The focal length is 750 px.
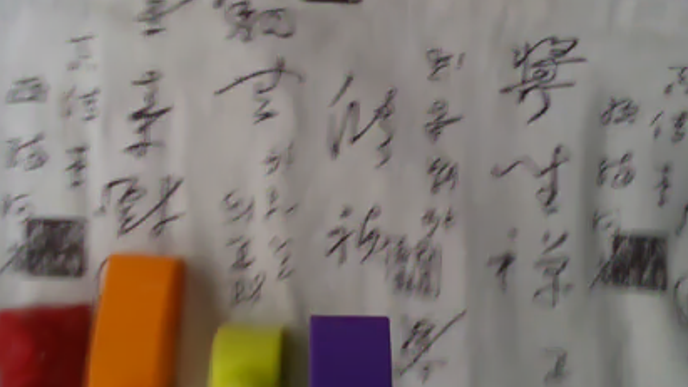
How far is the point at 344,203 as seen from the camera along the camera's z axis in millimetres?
392

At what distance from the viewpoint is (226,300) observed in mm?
390

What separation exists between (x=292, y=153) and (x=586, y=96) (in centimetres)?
15.6

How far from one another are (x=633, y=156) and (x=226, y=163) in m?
0.212

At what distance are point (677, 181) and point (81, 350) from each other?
314 millimetres

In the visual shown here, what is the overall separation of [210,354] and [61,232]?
9.8 centimetres

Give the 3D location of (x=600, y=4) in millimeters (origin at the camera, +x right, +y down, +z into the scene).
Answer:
(130, -96, 386)

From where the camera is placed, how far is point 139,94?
15.42 inches

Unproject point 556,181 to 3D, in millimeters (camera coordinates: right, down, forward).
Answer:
(111, -6, 393)

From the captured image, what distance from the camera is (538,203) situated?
1.288 ft

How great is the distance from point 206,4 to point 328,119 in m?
0.085

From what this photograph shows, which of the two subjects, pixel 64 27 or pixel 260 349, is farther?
pixel 64 27

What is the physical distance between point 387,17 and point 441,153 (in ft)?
0.246

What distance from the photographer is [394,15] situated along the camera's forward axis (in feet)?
1.294

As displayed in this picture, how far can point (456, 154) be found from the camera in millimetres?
394

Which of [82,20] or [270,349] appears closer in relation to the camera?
[270,349]

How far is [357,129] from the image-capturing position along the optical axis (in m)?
0.393

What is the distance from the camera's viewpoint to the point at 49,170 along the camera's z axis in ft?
1.282

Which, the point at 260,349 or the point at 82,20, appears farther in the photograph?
the point at 82,20

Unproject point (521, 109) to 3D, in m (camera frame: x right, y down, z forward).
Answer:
(0.093, -0.044, 0.394)

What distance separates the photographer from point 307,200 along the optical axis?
1.285 feet
